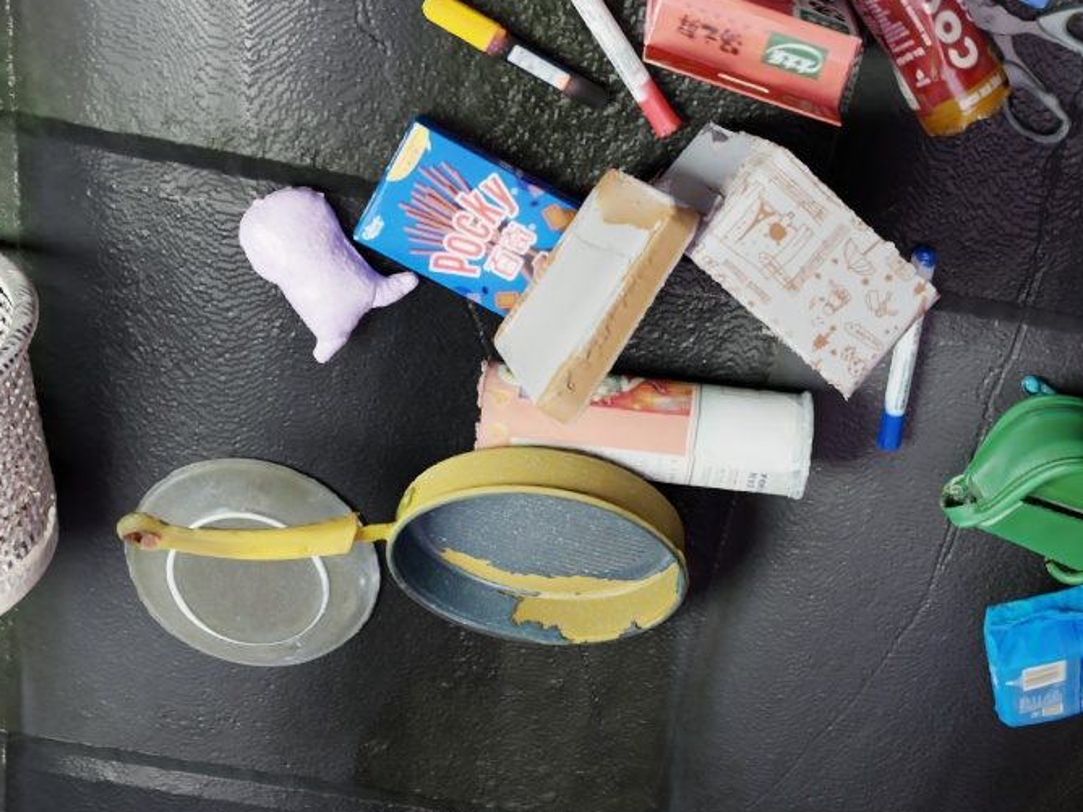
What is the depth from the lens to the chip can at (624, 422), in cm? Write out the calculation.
Edges: (479, 415), (811, 447)
True span across the view ≈ 21.8 cm
Span in the image = √((811 - 479)² + (447 - 415)²) = 334 px
Focal length ≈ 1490 px
Depth = focal length × true span / span in the image = 1490 × 21.8 / 334 = 97.3 cm
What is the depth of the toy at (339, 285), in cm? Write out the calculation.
Edges: (251, 202), (356, 327)
True span across the view ≈ 10.3 cm
Span in the image = √((356 - 251)² + (327 - 202)²) = 163 px
Depth = focal length × true span / span in the image = 1490 × 10.3 / 163 = 94.2 cm
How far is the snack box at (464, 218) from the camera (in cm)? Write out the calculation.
Edges: (383, 175), (543, 258)
True span across the view ≈ 11.2 cm
Span in the image = √((543 - 383)² + (258 - 175)²) = 180 px
Depth = focal length × true span / span in the image = 1490 × 11.2 / 180 = 92.7 cm
